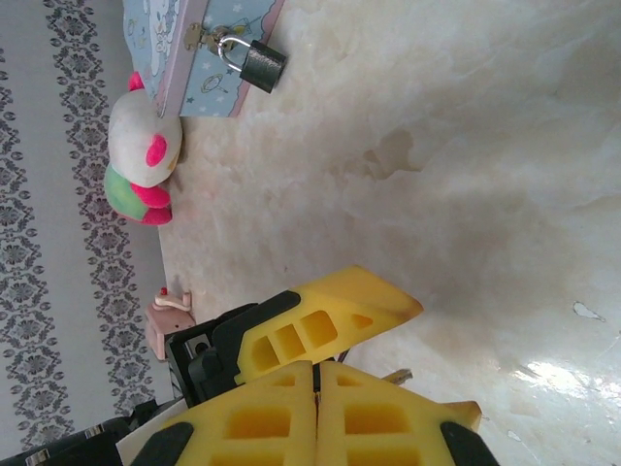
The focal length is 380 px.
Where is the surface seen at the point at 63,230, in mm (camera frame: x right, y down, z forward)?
(-406, -11, 622)

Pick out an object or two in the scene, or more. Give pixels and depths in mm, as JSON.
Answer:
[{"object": "padlock", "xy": [254, 61], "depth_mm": 293}, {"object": "light-blue tin", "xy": [210, 68], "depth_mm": 312}]

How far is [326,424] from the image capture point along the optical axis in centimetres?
6.3

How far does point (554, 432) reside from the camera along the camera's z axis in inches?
7.13

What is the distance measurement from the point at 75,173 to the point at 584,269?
0.703 metres

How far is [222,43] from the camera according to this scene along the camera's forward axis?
29.0 centimetres

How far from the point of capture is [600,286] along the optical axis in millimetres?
158

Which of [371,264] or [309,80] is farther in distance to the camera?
[309,80]

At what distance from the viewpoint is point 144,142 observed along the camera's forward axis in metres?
0.436

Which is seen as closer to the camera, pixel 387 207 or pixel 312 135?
pixel 387 207

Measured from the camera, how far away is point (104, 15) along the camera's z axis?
652mm

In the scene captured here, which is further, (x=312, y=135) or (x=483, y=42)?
(x=312, y=135)

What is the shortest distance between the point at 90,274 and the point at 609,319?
2.297 ft

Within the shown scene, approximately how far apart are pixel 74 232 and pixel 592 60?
70.2 cm

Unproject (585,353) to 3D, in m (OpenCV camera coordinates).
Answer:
(0.121, 0.051, 0.166)

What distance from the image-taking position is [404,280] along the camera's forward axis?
24.1cm

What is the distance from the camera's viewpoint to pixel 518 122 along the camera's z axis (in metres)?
0.173

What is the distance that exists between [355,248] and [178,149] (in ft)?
1.000
